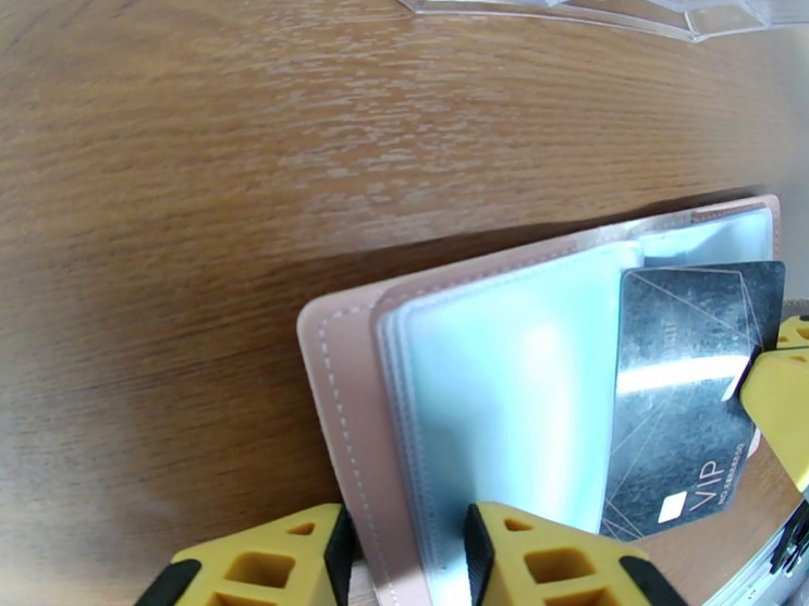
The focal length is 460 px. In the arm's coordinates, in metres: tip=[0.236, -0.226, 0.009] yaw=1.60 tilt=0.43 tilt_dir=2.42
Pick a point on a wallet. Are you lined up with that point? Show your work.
Wallet: at (461, 376)
Spot straight below the gripper: (425, 512)
Offset right in the picture ~ 0.005 m
Offset up in the picture ~ 0.032 m
Picture right, in the arm's axes = (cos(yaw), sin(yaw)) = (cos(1.60), sin(1.60)) = (-0.029, 1.000)
Picture up, in the arm's axes = (-sin(yaw), cos(yaw)) = (-1.000, -0.029)
Move = offset right * picture right + offset up * picture up = 0.005 * (-0.029, 1.000) + 0.032 * (-1.000, -0.029) = (-0.032, 0.004) m
Target = tip + move = (0.236, -0.226) + (-0.032, 0.004) = (0.204, -0.222) m
Length of the move = sqrt((-0.032)**2 + 0.004**2) = 0.032 m
Lined up (within 0.02 m)? 0.032 >= 0.02, so no
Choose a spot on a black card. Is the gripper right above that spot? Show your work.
Black card: at (697, 324)
Spot straight below the gripper: (425, 512)
Offset right in the picture ~ 0.065 m
Offset up in the picture ~ 0.038 m
Picture right, in the arm's axes = (cos(yaw), sin(yaw)) = (cos(1.60), sin(1.60)) = (-0.029, 1.000)
Picture up, in the arm's axes = (-sin(yaw), cos(yaw)) = (-1.000, -0.029)
Move = offset right * picture right + offset up * picture up = 0.065 * (-0.029, 1.000) + 0.038 * (-1.000, -0.029) = (-0.040, 0.064) m
Target = tip + move = (0.236, -0.226) + (-0.040, 0.064) = (0.196, -0.162) m
Length of the move = sqrt((-0.040)**2 + 0.064**2) = 0.075 m
Lined up (within 0.02 m)? 0.075 >= 0.02, so no
